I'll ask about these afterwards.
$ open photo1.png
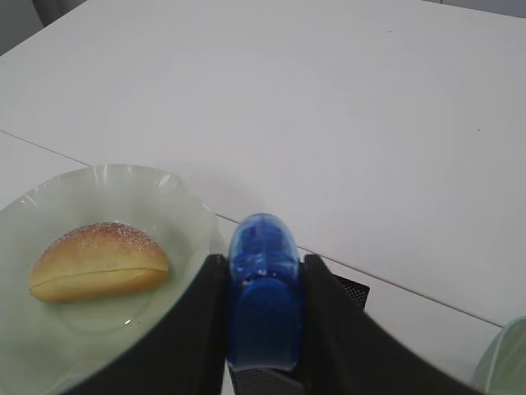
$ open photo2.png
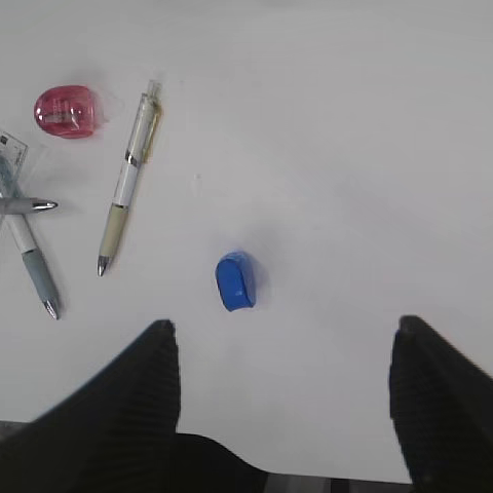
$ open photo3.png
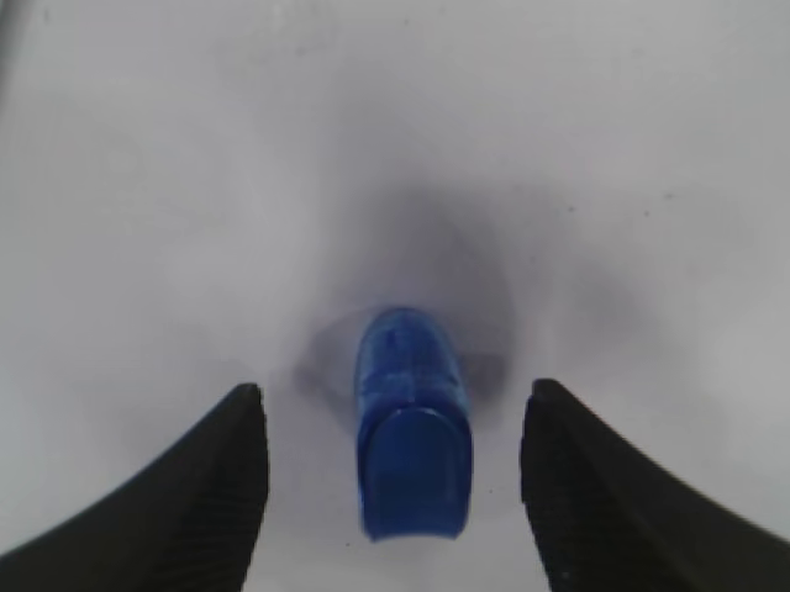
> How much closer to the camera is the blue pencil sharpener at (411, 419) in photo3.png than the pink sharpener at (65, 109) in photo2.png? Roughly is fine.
271 mm.
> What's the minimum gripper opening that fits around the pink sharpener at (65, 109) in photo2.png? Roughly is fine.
42 mm.
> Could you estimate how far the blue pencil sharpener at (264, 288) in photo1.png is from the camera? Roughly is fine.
94 mm.
